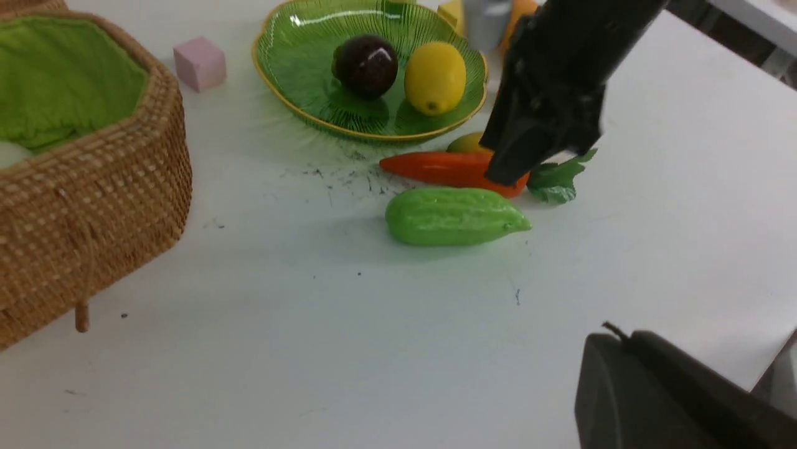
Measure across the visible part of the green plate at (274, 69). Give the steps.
Actual size ≈ 23.6 cm
Edges: (259, 72), (486, 72)
Size in the image = 486 - 259 = 227 px
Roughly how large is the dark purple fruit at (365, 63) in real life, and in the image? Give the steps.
Actual size ≈ 6.4 cm
Edges: (340, 45), (392, 84)
Size in the image = √((392 - 340)² + (84 - 45)²) = 65 px
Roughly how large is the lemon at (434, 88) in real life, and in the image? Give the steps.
Actual size ≈ 7.6 cm
Edges: (432, 116), (438, 41)
Size in the image = √((438 - 432)² + (116 - 41)²) = 75 px
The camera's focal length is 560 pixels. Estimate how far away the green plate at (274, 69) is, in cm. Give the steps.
Depth = focal length · actual size / size in the image = 560 · 23.6 / 227 = 58.2 cm
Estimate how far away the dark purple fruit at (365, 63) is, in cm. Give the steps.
Depth = focal length · actual size / size in the image = 560 · 6.4 / 65 = 55.1 cm
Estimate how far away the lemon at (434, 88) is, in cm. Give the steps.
Depth = focal length · actual size / size in the image = 560 · 7.6 / 75 = 56.7 cm
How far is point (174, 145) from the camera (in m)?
0.393
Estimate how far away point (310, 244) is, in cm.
48.2
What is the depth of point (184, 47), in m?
0.548
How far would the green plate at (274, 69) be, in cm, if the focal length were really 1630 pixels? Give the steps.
Depth = focal length · actual size / size in the image = 1630 · 23.6 / 227 = 169.5 cm
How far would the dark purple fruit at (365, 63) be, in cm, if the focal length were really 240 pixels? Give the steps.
Depth = focal length · actual size / size in the image = 240 · 6.4 / 65 = 23.6 cm
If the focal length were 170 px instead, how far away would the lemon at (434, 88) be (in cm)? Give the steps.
Depth = focal length · actual size / size in the image = 170 · 7.6 / 75 = 17.2 cm
